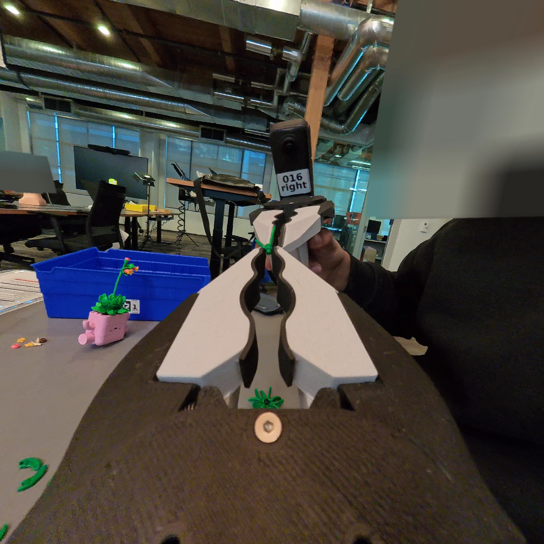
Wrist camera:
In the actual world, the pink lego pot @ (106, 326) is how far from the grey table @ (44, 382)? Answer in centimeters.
About 9.1 cm.
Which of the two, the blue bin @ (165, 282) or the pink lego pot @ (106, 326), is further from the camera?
The blue bin.
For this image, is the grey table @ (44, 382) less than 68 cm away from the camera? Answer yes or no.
Yes.
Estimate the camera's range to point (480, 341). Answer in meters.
About 0.240 m.
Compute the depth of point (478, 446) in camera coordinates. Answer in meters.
About 0.226 m.
